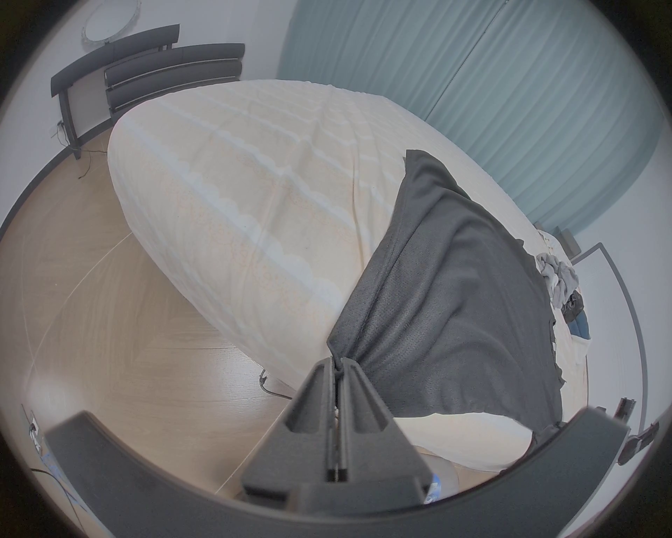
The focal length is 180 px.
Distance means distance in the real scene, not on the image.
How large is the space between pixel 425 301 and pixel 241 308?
5.84 inches

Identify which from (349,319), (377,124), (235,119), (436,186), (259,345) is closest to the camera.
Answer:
(349,319)

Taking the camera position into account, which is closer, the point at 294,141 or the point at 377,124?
the point at 294,141

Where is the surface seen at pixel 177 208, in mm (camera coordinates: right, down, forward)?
(-138, -52, 123)

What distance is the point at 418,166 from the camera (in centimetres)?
26.2

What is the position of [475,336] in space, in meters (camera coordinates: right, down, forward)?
(0.143, 0.069, 0.150)

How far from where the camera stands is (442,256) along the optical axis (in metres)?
0.174

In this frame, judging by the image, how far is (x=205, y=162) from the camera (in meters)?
0.147

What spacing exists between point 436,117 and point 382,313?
67.22 inches

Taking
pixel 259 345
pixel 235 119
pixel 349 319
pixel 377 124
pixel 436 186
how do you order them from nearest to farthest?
pixel 349 319, pixel 259 345, pixel 235 119, pixel 436 186, pixel 377 124

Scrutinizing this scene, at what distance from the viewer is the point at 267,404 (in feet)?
1.267

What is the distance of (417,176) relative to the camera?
0.252 meters

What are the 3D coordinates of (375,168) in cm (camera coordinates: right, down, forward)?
(5.7, -14.3, 23.6)

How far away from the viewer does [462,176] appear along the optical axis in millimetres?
444

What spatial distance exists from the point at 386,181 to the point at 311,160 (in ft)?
0.341

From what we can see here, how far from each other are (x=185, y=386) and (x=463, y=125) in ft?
6.756

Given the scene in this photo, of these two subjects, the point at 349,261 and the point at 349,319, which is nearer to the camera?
the point at 349,319

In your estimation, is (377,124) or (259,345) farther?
(377,124)

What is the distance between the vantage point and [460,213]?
0.240 metres

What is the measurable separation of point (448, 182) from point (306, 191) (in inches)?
10.89

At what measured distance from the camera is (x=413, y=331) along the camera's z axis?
0.422 feet

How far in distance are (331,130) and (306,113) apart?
0.250ft

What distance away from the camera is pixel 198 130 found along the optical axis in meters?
0.167
